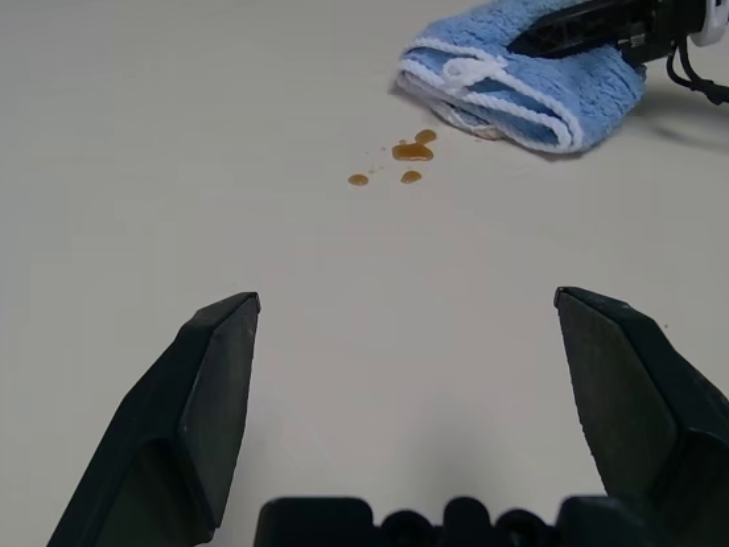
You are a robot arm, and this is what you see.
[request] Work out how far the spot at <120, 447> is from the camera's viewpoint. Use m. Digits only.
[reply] 0.08
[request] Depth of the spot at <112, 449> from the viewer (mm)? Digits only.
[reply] 76
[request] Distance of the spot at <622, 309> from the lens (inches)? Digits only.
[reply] 4
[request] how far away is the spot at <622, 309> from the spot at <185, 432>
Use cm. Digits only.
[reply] 8
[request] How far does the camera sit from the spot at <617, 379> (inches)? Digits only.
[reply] 4
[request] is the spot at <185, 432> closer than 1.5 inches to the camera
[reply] No
